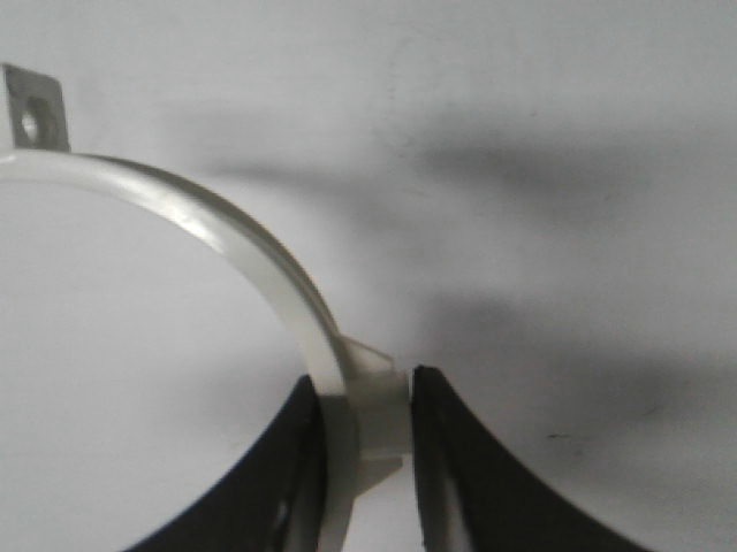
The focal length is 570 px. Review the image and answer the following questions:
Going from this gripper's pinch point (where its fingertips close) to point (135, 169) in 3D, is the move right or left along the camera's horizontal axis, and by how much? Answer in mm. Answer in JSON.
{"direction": "left", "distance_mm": 45}

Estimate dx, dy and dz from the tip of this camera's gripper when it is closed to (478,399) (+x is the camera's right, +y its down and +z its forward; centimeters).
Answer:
(3.5, 1.4, 7.4)

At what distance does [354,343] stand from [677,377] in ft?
0.44

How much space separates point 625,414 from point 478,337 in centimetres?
5.6

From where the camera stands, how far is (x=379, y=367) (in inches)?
4.33

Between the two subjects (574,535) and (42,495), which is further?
(42,495)

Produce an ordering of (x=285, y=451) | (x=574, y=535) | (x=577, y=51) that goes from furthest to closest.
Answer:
(x=577, y=51), (x=285, y=451), (x=574, y=535)

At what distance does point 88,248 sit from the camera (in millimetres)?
183

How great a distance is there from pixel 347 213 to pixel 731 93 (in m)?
0.13

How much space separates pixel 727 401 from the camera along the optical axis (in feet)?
0.63

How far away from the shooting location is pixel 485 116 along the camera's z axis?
0.18m

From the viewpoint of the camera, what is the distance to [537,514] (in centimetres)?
6.6

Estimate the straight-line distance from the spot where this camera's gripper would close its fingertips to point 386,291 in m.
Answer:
0.07

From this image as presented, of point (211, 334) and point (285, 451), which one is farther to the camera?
point (211, 334)

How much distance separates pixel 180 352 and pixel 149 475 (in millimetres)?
43

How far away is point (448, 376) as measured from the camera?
0.19m

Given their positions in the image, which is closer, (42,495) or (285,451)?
(285,451)

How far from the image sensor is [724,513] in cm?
19.6

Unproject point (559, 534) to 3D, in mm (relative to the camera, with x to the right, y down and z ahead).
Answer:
(21, 30, 62)

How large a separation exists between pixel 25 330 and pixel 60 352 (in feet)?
0.04

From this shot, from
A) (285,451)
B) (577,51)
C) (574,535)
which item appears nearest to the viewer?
(574,535)

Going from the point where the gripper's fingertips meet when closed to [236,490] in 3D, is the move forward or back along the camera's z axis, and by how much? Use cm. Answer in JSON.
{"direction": "back", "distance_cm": 4.3}

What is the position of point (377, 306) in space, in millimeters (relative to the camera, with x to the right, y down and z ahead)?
(4, 14, 187)

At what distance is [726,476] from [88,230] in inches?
8.96

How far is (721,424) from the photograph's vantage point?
0.19m

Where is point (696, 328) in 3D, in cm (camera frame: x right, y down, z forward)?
(11.0, 2.2, 18.9)

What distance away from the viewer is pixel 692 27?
178 millimetres
